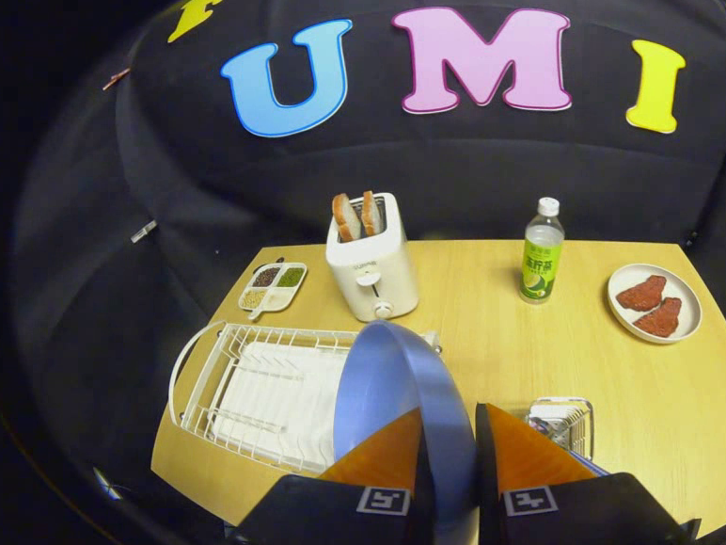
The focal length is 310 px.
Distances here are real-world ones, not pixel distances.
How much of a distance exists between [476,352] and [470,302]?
11.6cm

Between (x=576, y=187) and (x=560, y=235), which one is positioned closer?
(x=560, y=235)

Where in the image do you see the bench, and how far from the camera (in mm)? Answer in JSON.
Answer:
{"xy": [681, 407], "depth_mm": 209}

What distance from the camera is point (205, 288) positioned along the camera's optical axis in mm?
964

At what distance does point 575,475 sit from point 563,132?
0.687 metres

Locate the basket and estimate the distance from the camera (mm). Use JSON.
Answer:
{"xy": [562, 418], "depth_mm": 274}

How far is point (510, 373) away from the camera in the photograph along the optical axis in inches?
15.04

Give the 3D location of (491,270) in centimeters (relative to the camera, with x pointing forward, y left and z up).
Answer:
(55.9, -24.6, 0.6)

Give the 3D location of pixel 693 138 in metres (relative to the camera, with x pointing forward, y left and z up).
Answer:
(0.343, -0.745, 0.419)

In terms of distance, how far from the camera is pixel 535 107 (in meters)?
0.468

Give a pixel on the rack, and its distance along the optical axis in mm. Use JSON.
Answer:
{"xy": [247, 389], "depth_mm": 477}

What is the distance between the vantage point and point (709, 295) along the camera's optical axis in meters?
0.315

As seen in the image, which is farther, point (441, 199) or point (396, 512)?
point (441, 199)

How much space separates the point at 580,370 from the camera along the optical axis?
0.340 m

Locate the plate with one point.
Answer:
(402,407)

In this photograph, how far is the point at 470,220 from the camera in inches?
27.23

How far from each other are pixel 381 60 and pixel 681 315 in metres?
0.803

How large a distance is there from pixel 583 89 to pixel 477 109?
0.238 metres

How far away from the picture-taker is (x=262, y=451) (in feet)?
1.242

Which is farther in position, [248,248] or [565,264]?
[248,248]

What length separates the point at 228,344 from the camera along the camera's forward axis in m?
0.563
